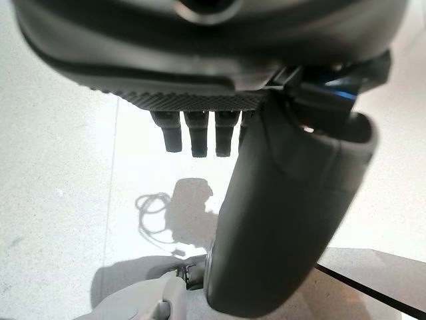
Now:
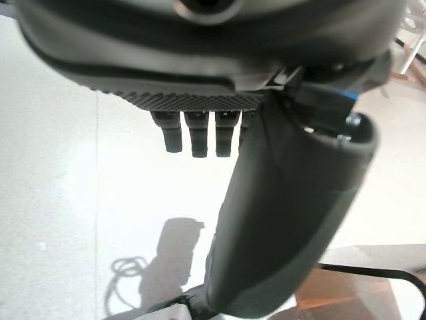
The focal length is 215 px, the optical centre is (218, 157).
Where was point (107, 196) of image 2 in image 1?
[124, 154]
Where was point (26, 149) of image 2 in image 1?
[50, 94]
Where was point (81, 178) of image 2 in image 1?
[100, 132]
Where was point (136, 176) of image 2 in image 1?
[155, 138]
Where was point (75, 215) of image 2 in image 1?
[92, 168]
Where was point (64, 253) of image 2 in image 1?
[79, 203]
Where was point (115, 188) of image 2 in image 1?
[132, 147]
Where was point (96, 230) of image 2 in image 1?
[111, 186]
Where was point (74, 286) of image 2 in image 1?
[86, 235]
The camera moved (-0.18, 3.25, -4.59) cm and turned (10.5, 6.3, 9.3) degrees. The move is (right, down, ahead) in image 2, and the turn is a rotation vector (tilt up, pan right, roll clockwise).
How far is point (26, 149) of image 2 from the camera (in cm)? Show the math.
In image 1: (50, 94)
Lens distortion: small
With the camera's turn undone = (50, 94) rotated by (-10.5, -6.3, -9.3) degrees = (8, 162)
Shift in x = 8 − 26 = -18 px
Pixels from centre = 8 − 218 = -210 px
Depth = (focal length × move right − pixels from centre × move ahead) ÷ shift = (215 × (-0.18) − (-210) × (-4.59)) ÷ (-18) = (-38.7 − 963.9) ÷ (-18) = -1002.6 ÷ (-18) = 55.7 cm
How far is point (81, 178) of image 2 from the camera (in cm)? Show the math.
In image 1: (100, 132)
Lens distortion: small
With the camera's turn undone = (100, 132) rotated by (-10.5, -6.3, -9.3) degrees = (67, 194)
Shift in y = 194 − 178 = 16 px
Pixels from centre = 194 − 157 = 37 px
Depth = (focal length × move down − pixels from centre × move ahead) ÷ shift = (215 × 3.25 − 37 × (-4.59)) ÷ 16 = (698.75 − (-169.83)) ÷ 16 = 868.58 ÷ 16 = 54.3 cm
